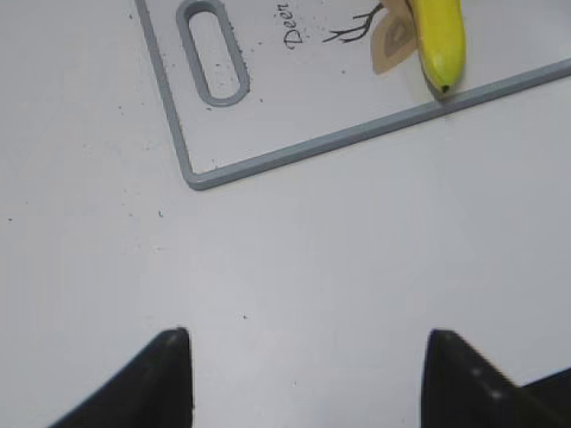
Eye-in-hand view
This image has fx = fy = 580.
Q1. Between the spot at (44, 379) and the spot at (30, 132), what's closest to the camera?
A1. The spot at (44, 379).

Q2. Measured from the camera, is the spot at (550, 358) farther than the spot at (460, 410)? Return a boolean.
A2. True

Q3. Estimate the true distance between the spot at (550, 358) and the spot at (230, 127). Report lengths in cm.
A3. Approx. 26.1 centimetres.

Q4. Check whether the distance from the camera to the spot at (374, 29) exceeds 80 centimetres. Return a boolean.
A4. False

